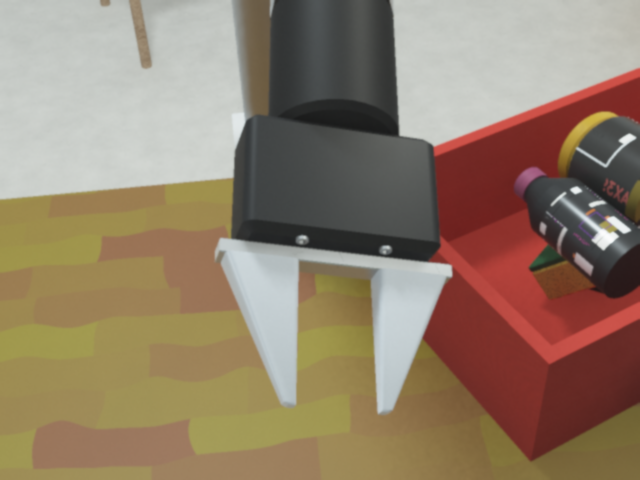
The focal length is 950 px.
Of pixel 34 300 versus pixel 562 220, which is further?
pixel 34 300

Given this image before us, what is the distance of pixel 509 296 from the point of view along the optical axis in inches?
35.19

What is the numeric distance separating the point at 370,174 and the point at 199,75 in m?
2.10

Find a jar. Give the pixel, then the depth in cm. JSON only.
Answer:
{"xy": [606, 160], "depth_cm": 81.0}

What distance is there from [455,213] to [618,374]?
249mm

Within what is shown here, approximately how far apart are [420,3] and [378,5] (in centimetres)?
232.3

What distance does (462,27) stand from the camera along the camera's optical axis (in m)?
2.55

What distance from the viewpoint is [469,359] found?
792 mm

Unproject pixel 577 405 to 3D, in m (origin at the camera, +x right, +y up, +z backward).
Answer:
(0.202, -0.130, -0.743)

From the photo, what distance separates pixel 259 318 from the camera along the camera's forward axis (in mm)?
355

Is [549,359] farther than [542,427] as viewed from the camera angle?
No

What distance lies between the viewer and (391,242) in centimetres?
37.4

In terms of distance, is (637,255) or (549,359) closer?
(549,359)

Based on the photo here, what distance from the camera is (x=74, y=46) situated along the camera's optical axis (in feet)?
8.37

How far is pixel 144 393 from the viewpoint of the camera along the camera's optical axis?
828 mm

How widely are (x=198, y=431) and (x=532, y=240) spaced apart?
386mm

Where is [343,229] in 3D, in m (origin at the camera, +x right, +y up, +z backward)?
(0.009, 0.004, -0.368)

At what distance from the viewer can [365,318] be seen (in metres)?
0.88
